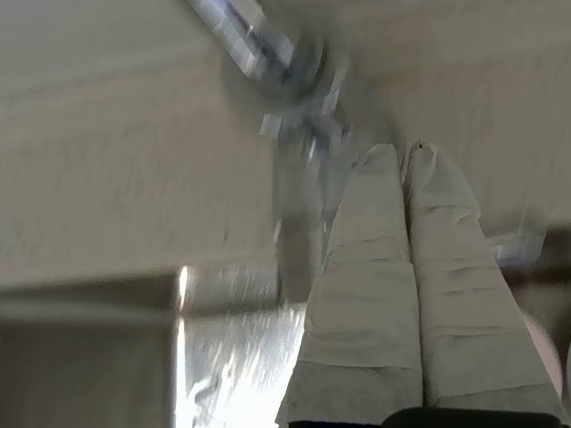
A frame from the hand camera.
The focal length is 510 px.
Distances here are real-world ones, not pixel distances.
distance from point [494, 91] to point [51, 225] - 0.27 m.
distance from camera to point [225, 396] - 0.49 m.
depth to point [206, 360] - 0.51 m.
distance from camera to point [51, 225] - 0.33 m.
